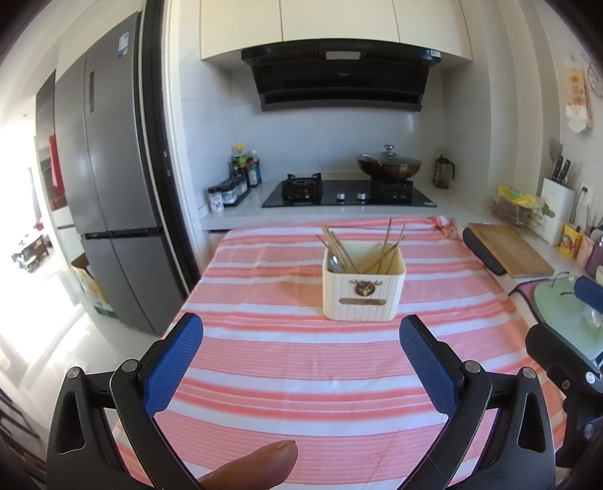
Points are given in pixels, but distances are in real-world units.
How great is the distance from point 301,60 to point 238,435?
1319mm

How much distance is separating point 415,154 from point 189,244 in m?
1.315

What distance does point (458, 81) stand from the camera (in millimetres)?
804

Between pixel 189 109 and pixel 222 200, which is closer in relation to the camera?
pixel 189 109

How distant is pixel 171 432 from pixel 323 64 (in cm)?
138.1

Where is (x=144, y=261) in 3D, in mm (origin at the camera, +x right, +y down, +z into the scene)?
(-787, 80, 994)

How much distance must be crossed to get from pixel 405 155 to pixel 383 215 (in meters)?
0.673

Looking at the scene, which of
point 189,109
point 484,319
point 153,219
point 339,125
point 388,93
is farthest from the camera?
point 339,125

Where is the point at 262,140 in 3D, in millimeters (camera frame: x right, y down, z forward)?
(-229, -624, 1288)

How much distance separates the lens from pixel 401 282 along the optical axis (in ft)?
1.358

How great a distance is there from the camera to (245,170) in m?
1.255

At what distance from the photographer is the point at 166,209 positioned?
829 millimetres

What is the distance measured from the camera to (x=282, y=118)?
1221 millimetres

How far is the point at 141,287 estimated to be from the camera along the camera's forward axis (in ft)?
3.597

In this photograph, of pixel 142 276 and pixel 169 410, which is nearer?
pixel 169 410

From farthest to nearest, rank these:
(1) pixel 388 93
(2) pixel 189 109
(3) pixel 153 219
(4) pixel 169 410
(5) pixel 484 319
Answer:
(1) pixel 388 93 > (3) pixel 153 219 > (2) pixel 189 109 > (5) pixel 484 319 > (4) pixel 169 410

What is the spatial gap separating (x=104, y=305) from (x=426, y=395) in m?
2.090

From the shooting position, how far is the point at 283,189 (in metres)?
1.078

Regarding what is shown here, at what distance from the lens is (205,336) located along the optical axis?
452 millimetres

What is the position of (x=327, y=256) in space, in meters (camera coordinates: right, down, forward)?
(0.056, 0.025, 0.497)

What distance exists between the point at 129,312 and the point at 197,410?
4.592 feet

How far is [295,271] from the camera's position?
0.650 meters

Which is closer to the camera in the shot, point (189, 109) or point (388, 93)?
point (189, 109)
